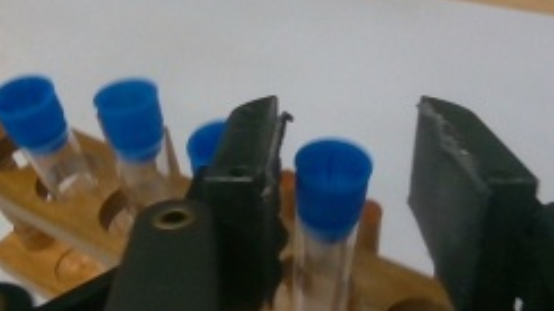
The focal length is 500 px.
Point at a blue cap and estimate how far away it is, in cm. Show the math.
Pixel: (128, 98)
Edges: (121, 80), (141, 159)
Apparent span = √((141 − 121)² + (159 − 80)²) = 81 px
Actual span ≈ 2.2 cm
Depth = focal length × actual span ÷ apparent span = 500 × 2.2 ÷ 81 = 13.6 cm
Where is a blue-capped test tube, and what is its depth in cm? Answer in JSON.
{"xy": [23, 103], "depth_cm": 13.3}
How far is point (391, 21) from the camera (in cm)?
39.3
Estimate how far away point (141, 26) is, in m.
0.416
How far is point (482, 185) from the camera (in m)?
0.070
